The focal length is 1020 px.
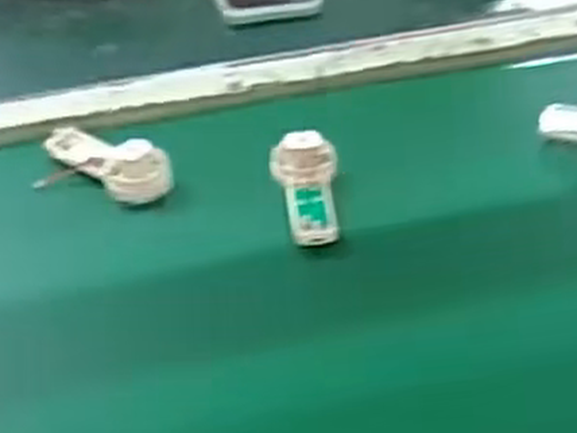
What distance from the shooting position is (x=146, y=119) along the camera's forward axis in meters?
0.703

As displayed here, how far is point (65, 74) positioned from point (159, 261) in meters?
0.227

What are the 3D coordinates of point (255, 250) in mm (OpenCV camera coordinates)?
(-20, 20, 615)

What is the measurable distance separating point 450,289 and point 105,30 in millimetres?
368

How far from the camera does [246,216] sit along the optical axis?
2.072 ft

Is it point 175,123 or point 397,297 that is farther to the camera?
point 175,123

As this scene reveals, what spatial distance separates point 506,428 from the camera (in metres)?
0.544

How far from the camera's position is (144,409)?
554 mm

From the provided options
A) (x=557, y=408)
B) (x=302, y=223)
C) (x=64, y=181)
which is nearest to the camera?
(x=557, y=408)

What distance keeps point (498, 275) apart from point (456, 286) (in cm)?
2.7

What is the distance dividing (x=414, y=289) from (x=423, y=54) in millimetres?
232

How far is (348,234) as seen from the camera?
62.3cm

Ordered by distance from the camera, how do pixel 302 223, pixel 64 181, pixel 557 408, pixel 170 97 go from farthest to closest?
pixel 170 97, pixel 64 181, pixel 302 223, pixel 557 408

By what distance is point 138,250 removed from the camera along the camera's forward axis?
0.624 meters

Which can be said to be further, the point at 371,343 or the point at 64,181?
the point at 64,181

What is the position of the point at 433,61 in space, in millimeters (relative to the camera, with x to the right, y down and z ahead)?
(107, -114, 755)

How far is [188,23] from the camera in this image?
2.678 ft

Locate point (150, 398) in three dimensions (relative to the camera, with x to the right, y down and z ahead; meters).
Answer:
(-0.076, 0.100, 0.558)

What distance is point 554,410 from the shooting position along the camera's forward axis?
0.540 m

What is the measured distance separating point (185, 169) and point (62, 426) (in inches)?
7.59

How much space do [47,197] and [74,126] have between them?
6.6cm

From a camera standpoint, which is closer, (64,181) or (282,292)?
(282,292)

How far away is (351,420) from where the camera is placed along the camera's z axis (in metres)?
0.558
